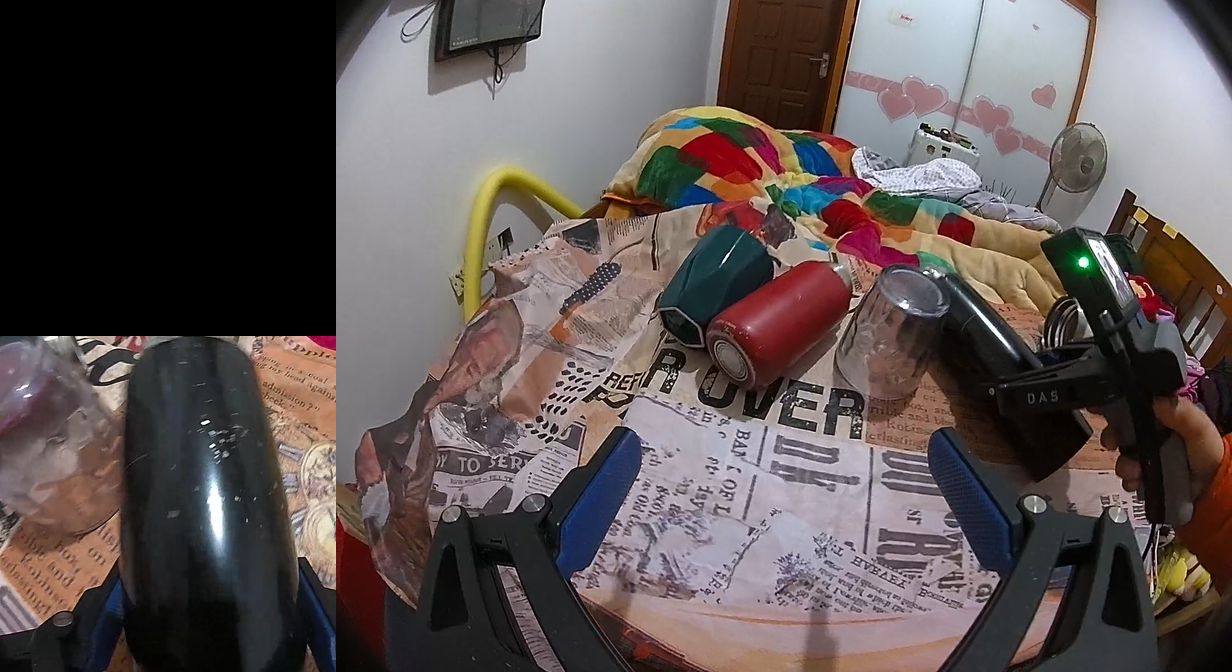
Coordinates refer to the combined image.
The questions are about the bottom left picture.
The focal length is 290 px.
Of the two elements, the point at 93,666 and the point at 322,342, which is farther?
the point at 322,342

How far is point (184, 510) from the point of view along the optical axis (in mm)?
81

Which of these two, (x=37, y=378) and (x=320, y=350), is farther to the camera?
(x=320, y=350)

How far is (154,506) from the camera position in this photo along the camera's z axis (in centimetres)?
8.5

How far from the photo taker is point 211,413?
9.0cm

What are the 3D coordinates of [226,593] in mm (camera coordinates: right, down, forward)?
(15, 24, 74)

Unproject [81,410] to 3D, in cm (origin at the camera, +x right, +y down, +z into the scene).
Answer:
(-3.4, -3.5, 10.3)

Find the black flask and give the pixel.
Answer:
[204,481]

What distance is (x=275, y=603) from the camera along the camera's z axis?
76 millimetres

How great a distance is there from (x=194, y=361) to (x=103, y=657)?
0.105m

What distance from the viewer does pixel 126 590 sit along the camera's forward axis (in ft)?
0.296

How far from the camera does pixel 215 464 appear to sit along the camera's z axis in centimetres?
8.4

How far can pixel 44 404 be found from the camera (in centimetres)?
8.6

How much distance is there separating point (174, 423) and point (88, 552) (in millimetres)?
89

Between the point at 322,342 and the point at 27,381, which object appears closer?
the point at 27,381

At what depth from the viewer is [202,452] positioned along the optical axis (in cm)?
8.5

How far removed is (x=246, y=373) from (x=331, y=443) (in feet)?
0.254

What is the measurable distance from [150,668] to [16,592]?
110 mm
